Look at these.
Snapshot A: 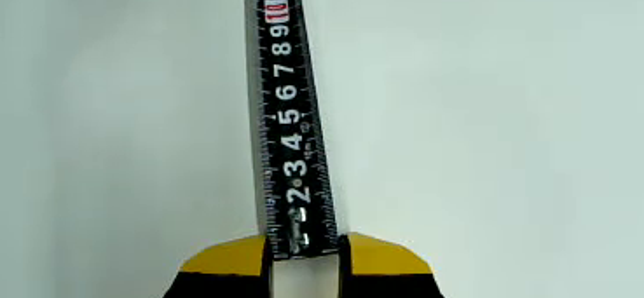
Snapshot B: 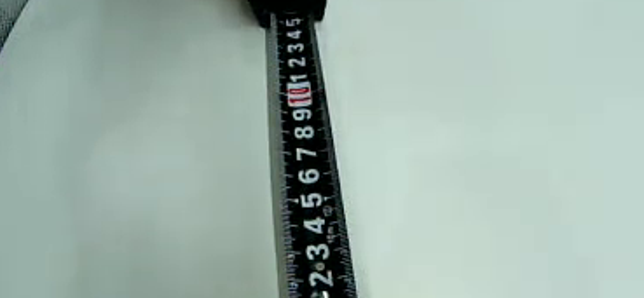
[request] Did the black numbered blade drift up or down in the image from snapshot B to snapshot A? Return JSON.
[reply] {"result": "up"}
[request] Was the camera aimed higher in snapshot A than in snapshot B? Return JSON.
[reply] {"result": "no"}
